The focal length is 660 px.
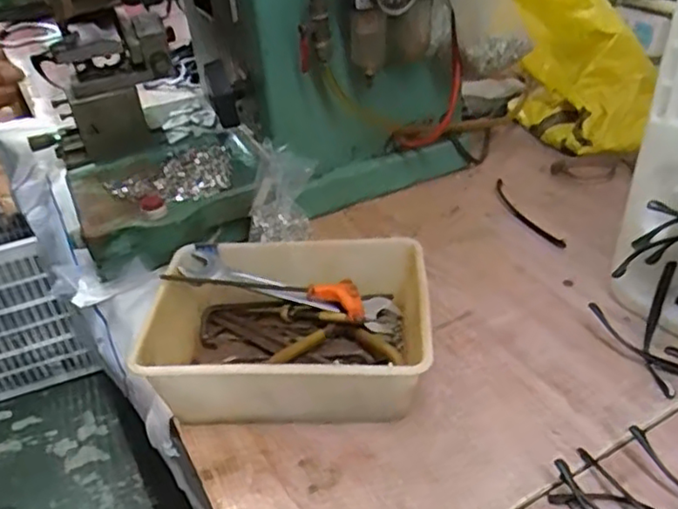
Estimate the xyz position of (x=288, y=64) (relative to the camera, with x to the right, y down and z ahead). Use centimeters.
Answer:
(-4.6, -17.2, 59.7)

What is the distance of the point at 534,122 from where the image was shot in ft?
2.693

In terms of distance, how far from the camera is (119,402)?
1524 millimetres

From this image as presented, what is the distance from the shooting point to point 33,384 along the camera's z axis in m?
1.542

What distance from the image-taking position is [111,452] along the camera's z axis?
1402mm

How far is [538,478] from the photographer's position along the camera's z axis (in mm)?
420

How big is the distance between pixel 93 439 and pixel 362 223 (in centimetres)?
101.3

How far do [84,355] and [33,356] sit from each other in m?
0.108

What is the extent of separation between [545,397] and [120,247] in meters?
0.380

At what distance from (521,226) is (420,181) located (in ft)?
0.431

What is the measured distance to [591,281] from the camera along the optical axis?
57.4cm

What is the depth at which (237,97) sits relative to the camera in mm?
696

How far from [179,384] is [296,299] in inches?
5.01

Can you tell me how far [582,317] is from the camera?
541 millimetres

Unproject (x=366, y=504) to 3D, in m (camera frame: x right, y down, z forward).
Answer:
(0.017, 0.158, 0.416)

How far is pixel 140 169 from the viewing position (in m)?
0.684

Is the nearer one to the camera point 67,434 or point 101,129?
point 101,129

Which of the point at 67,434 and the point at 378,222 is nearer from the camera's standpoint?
the point at 378,222

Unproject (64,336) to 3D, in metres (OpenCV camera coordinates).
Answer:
(-0.624, 0.188, 1.495)

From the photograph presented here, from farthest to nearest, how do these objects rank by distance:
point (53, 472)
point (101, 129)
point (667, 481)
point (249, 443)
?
1. point (53, 472)
2. point (101, 129)
3. point (249, 443)
4. point (667, 481)

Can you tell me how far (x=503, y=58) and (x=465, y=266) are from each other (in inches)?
8.09

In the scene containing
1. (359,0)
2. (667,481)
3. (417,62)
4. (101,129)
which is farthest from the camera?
(101,129)

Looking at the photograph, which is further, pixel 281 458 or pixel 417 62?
pixel 417 62
